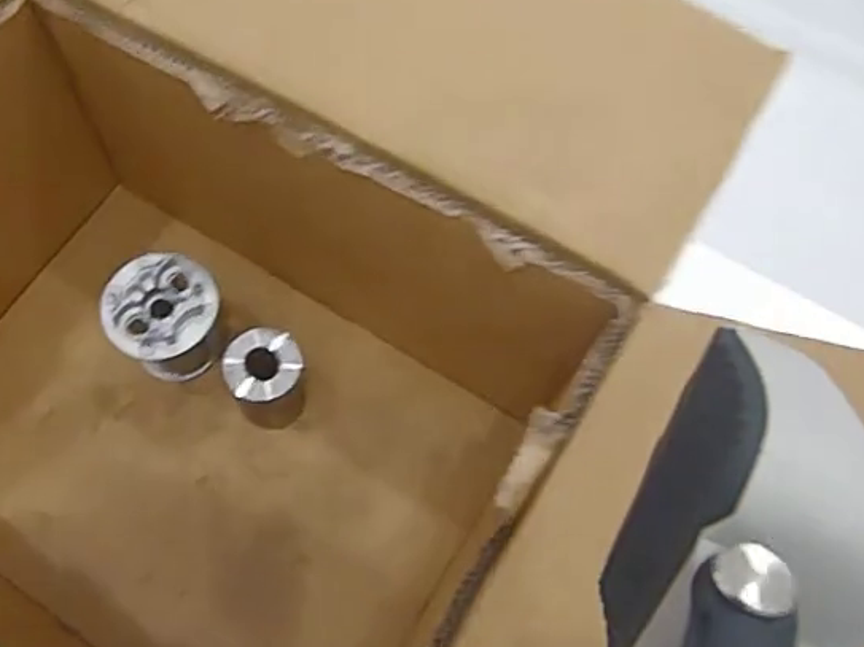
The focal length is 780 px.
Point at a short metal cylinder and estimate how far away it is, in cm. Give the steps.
Location: (263, 369)
Edges: (223, 377), (304, 377)
Apparent size = 304 − 223 = 81 px
Physical size ≈ 4.0 cm
Distance from the camera = focal length × physical size / apparent size = 780 × 4.0 / 81 = 38.5 cm
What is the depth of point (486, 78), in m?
0.310
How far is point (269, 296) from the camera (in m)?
0.449
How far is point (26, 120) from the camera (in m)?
0.381
